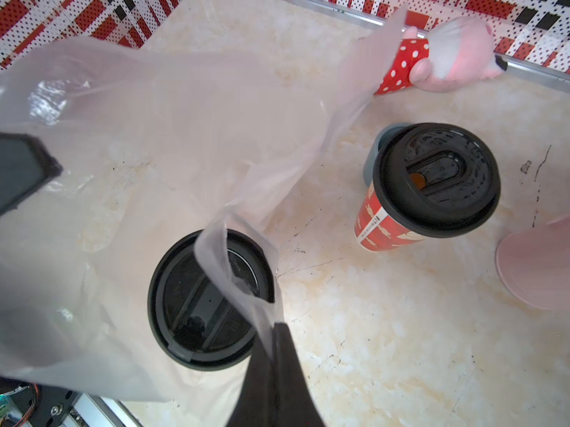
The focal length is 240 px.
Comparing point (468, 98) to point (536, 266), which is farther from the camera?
point (468, 98)

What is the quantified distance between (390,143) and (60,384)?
49.1 cm

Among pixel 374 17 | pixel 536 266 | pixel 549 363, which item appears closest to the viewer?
pixel 536 266

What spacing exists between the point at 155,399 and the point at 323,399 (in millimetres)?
219

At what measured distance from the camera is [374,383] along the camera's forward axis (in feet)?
0.991

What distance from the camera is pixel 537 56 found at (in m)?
0.437

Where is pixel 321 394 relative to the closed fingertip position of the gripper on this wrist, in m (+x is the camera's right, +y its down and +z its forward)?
(0.049, 0.159, 0.206)

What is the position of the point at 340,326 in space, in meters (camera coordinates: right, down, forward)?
(0.072, 0.139, 0.322)

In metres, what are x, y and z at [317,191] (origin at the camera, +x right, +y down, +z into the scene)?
(0.050, -0.032, 0.378)

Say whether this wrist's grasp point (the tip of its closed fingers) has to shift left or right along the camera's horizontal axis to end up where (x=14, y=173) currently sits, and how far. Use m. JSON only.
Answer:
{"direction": "left", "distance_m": 0.090}

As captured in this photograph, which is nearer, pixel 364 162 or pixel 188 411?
pixel 188 411

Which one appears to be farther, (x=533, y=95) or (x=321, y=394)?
(x=533, y=95)

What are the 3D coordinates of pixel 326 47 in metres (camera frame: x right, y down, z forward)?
(0.078, -0.298, 0.460)

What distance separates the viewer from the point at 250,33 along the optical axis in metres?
0.485

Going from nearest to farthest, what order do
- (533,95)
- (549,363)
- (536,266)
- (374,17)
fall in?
(536,266) < (549,363) < (533,95) < (374,17)

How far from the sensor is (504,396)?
11.52 inches

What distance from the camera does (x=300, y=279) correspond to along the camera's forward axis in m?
0.342

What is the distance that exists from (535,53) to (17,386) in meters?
0.925

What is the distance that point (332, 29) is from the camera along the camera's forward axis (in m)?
0.473

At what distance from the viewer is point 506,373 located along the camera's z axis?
29.9 cm

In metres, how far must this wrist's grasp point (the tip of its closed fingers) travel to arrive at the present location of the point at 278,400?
0.033

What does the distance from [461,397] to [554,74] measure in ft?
1.662

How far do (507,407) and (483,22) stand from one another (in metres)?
0.455

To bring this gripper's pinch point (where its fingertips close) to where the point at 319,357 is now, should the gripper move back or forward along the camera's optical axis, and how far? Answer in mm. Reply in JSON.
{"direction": "forward", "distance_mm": 217}

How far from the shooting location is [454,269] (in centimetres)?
33.5

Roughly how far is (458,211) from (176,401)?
37.4cm

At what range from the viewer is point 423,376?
302 mm
